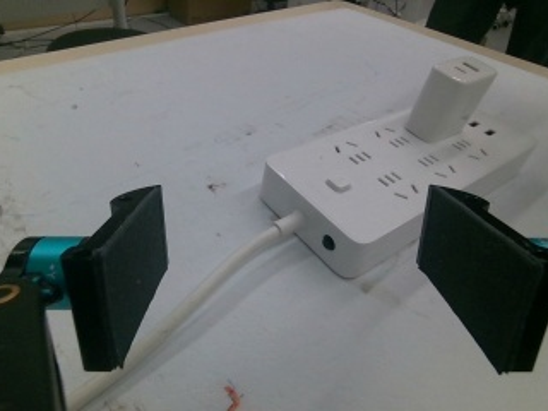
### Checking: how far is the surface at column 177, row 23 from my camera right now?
2461 millimetres

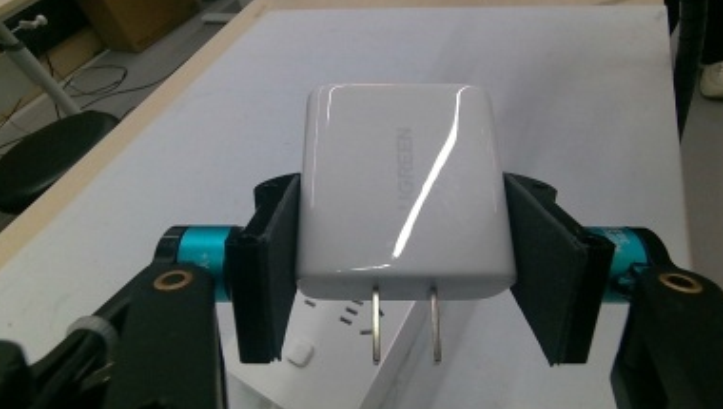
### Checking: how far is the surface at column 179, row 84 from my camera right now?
533 millimetres

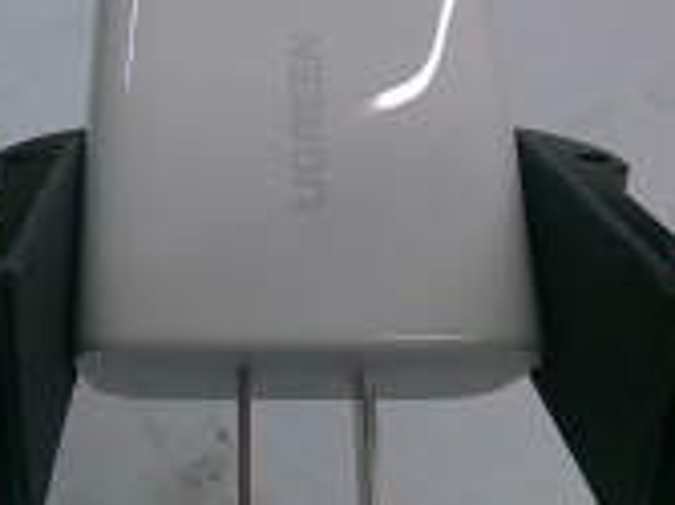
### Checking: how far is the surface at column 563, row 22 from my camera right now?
255 millimetres

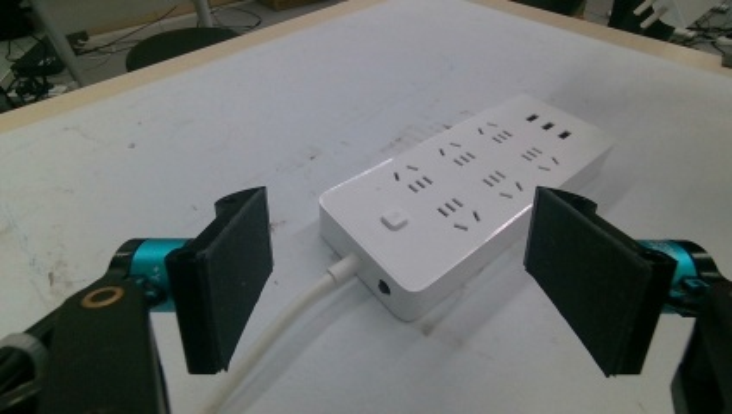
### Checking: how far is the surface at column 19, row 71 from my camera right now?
1628 millimetres

